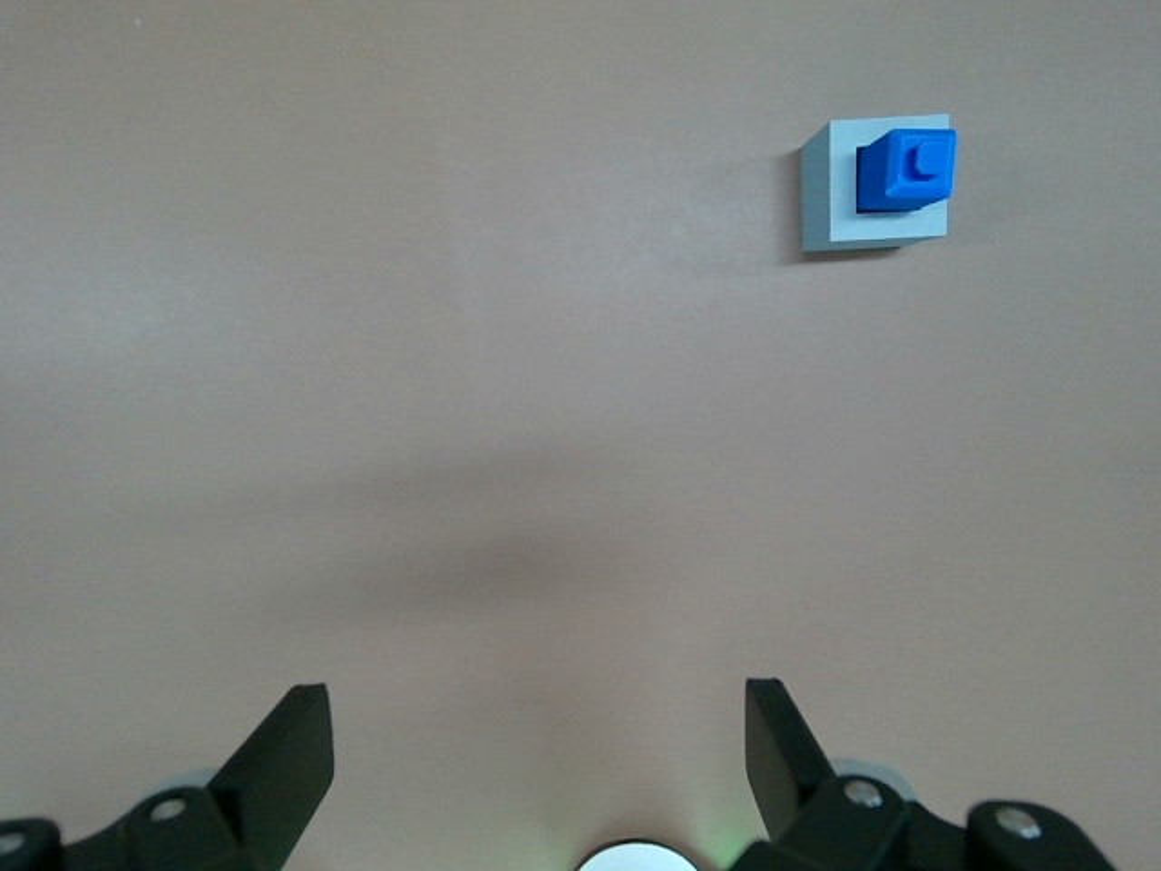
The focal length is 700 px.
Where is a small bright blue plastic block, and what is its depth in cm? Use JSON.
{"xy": [909, 164], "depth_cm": 48.5}
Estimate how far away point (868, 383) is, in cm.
63.4
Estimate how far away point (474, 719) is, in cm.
68.6
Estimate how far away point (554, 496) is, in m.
0.654
